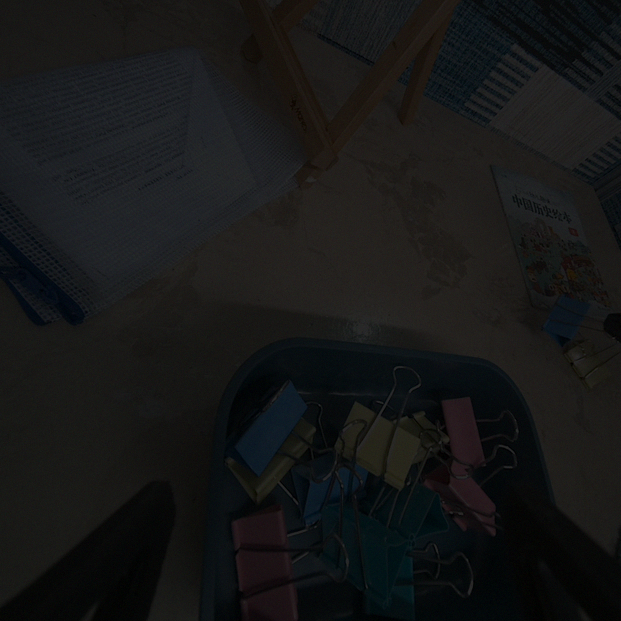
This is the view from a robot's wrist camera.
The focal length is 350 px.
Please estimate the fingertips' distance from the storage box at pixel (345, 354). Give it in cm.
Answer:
12.5cm.
